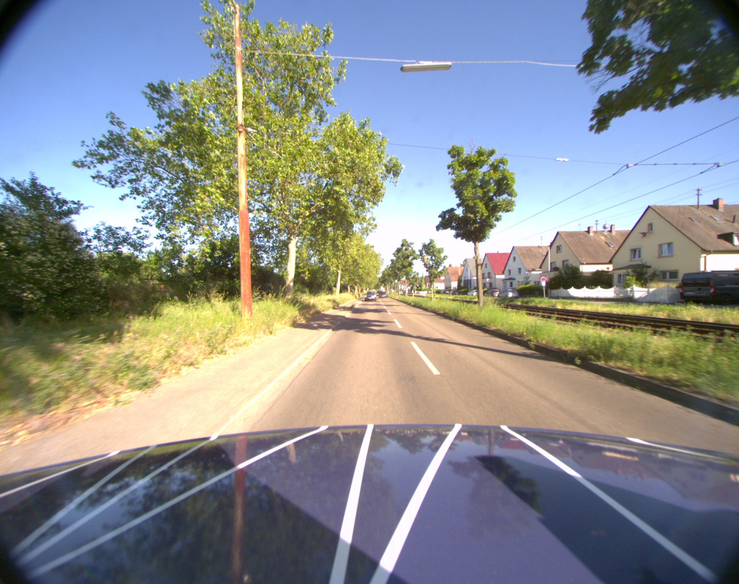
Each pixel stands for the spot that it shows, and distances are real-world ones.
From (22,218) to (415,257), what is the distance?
38103 mm

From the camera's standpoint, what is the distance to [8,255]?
765cm

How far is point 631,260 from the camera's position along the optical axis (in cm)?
3061

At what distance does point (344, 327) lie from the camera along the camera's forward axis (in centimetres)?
1179

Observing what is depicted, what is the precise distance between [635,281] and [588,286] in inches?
319

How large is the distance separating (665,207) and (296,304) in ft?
131

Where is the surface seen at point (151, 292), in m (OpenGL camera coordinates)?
(-11.63, 0.13, -13.73)

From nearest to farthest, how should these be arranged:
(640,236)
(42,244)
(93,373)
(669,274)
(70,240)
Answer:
(93,373)
(42,244)
(70,240)
(669,274)
(640,236)

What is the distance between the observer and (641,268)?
28349mm

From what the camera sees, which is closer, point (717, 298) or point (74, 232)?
point (74, 232)

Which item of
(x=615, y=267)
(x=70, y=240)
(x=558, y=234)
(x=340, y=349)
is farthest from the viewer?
(x=558, y=234)

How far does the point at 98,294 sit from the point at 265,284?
14.4 metres

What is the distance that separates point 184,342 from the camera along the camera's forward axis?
511 cm

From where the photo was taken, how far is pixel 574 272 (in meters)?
34.4

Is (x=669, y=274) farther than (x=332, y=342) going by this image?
Yes

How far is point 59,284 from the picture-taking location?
26.7 ft

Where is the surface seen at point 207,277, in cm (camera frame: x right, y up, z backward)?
(-1111, 121, -1769)

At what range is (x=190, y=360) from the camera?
467 centimetres

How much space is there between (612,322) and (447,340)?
880 centimetres

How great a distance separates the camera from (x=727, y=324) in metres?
9.68

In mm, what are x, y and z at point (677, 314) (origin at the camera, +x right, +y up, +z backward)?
(13591, -870, -11517)

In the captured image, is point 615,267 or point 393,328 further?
point 615,267

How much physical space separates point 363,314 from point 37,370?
15011 millimetres
